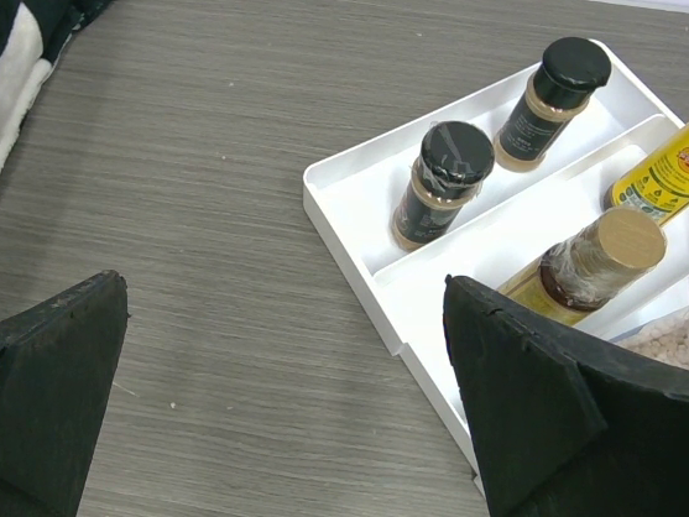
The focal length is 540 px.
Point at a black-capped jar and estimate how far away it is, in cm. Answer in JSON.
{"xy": [455, 161], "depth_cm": 29.2}
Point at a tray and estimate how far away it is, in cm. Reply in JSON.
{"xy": [499, 235], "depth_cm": 38.6}
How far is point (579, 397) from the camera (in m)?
0.080
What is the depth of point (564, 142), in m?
0.422
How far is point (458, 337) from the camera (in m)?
0.137
